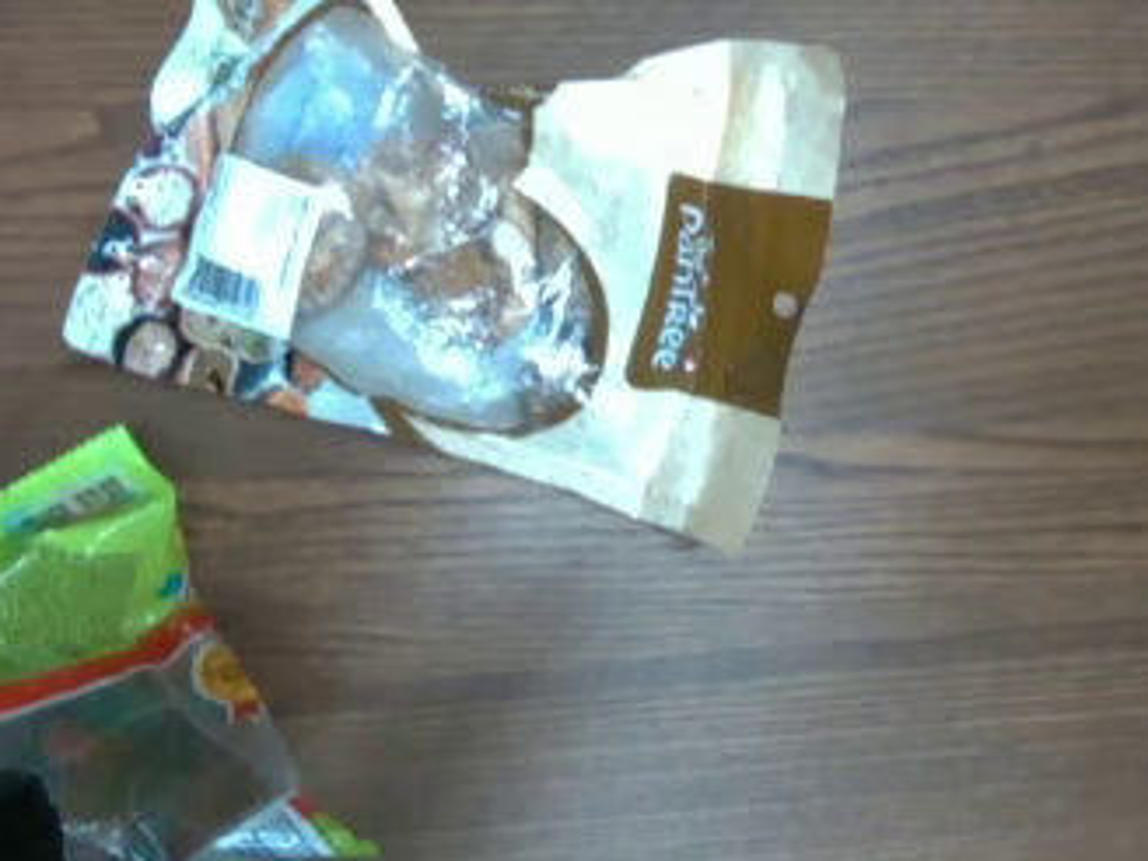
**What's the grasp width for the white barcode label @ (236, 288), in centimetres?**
I'd estimate 3.5 centimetres.

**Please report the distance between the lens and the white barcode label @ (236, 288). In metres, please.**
Around 0.343 metres.

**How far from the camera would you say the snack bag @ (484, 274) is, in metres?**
Roughly 0.355 metres from the viewpoint.

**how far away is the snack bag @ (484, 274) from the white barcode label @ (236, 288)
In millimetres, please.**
Around 75 millimetres, point to point.

